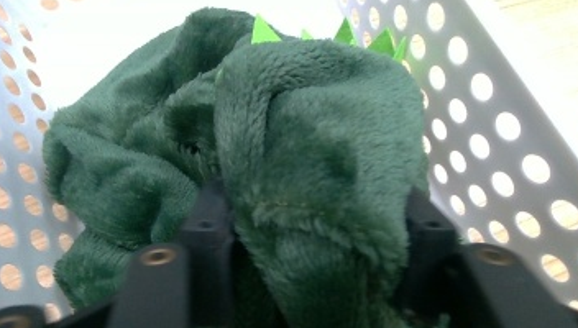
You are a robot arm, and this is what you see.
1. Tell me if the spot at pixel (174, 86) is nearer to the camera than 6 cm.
no
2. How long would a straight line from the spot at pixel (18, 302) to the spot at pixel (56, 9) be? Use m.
~0.151 m
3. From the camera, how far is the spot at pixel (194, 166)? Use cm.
~12.1 cm
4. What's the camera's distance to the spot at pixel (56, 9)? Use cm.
~18.2 cm
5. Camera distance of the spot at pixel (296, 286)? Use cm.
~6.5 cm
